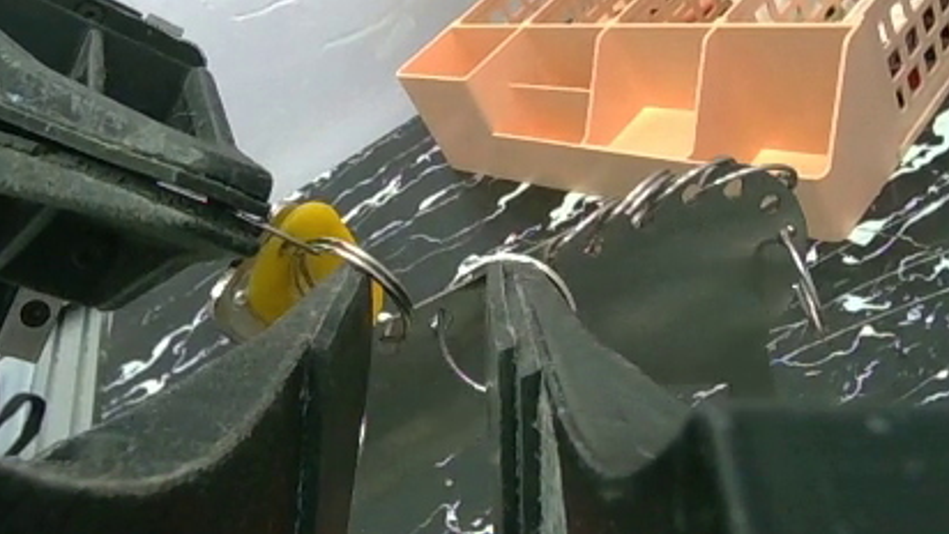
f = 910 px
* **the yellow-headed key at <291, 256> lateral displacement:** 2.0 cm to the left
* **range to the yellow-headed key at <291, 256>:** 13.6 cm
